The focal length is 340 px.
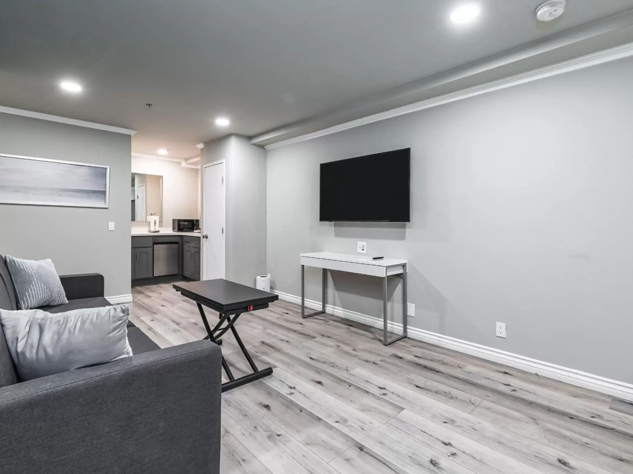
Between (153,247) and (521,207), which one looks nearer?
(521,207)

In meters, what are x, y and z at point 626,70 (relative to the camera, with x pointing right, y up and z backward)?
(2.08, 1.12, -2.34)

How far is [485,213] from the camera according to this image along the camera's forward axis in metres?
2.97

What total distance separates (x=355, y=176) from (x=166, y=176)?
14.9 ft

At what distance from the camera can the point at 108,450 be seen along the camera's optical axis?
1.10 metres

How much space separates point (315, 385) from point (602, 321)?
2.06m

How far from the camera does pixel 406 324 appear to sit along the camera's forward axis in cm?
348

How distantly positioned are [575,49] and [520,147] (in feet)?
2.30

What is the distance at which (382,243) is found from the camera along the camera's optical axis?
375 cm

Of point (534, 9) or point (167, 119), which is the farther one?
point (167, 119)

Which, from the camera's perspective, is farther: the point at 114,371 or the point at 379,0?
the point at 379,0

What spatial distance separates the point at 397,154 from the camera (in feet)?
11.4

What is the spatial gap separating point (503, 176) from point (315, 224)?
89.7 inches

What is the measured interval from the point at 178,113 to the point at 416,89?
104 inches

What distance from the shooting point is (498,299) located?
291 centimetres

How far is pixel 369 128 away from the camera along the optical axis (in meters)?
3.85

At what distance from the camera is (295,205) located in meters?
4.75

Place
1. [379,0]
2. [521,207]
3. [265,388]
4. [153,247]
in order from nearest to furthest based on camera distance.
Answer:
[379,0] < [265,388] < [521,207] < [153,247]

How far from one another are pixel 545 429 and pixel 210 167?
4911 mm

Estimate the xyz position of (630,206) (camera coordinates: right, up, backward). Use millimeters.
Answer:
(2101, 206, -2330)

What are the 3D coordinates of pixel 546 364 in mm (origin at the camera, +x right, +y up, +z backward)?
(1765, -983, -2656)

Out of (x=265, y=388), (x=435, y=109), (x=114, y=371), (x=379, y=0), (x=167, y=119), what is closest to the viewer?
(x=114, y=371)

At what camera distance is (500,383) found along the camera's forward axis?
251cm
